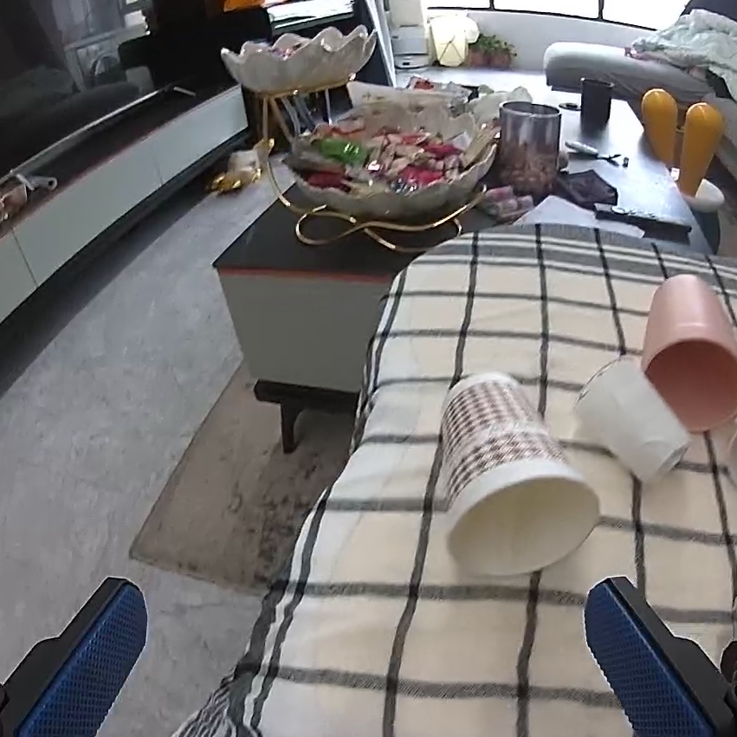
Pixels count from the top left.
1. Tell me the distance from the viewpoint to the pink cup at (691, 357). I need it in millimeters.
281 mm
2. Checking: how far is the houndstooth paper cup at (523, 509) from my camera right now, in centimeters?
23.5 cm
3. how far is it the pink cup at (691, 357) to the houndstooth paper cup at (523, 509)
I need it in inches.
6.2 in
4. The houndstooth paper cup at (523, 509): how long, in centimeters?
10.0 cm
